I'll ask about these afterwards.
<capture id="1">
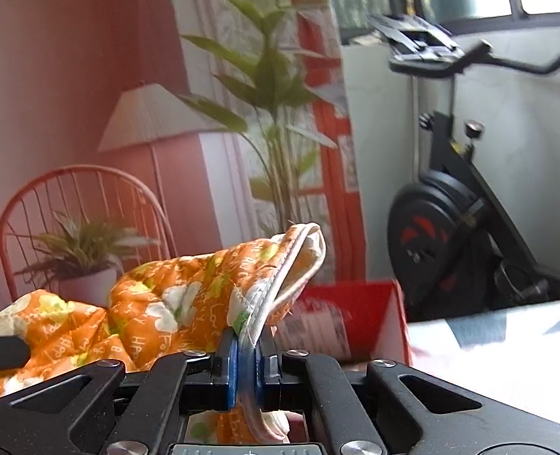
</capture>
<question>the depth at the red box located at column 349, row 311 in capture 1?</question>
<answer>Depth: 50.2 cm.</answer>
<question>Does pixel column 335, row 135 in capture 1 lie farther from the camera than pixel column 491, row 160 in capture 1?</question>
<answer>No</answer>
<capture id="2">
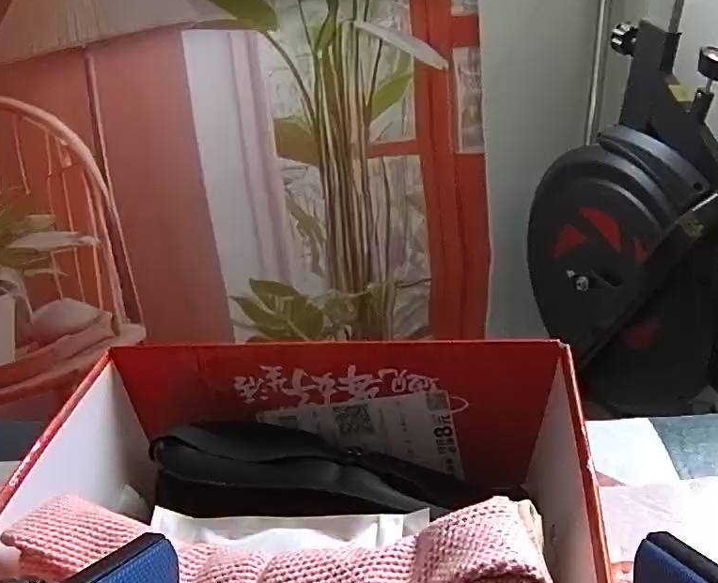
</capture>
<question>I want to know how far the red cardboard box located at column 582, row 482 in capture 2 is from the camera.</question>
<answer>31.9 cm or so.</answer>
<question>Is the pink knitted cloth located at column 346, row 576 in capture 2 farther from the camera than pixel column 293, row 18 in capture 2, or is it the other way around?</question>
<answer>Pixel column 293, row 18 in capture 2 is the more distant one.</answer>
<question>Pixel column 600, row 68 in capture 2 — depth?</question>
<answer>Depth: 134.4 cm.</answer>
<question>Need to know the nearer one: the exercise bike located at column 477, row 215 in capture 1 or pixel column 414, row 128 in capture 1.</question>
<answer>Pretty sure it's the exercise bike located at column 477, row 215 in capture 1.</answer>
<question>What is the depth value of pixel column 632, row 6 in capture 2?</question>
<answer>Close to 127.0 cm.</answer>
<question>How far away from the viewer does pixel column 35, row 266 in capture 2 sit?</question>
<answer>I'd say 78.6 cm.</answer>
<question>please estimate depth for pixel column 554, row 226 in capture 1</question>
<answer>Depth: 101.7 cm.</answer>
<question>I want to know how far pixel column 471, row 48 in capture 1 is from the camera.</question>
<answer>I'd estimate 63.8 cm.</answer>
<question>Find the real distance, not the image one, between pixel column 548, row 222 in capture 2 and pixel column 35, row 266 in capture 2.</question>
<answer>Around 89.1 cm.</answer>
